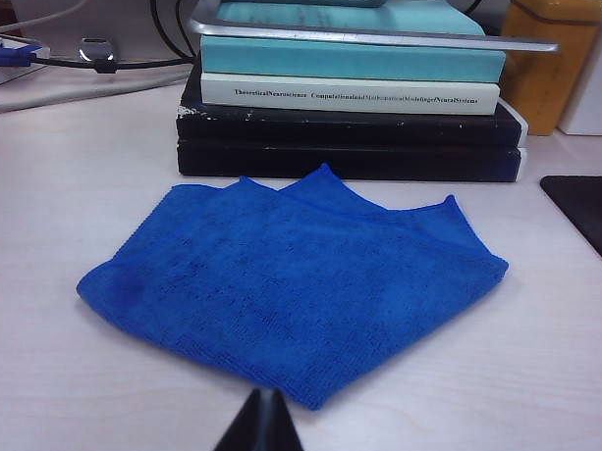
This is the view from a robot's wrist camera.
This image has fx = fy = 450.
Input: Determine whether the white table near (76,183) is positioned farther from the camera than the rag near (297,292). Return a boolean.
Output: True
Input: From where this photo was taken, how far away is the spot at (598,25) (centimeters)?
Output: Estimated at 40.0 cm.
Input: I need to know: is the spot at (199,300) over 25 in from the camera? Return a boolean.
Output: False
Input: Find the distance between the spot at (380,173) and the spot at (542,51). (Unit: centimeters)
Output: Approximately 18.1 cm.
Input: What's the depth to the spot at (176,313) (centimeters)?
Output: The depth is 25.4 cm.
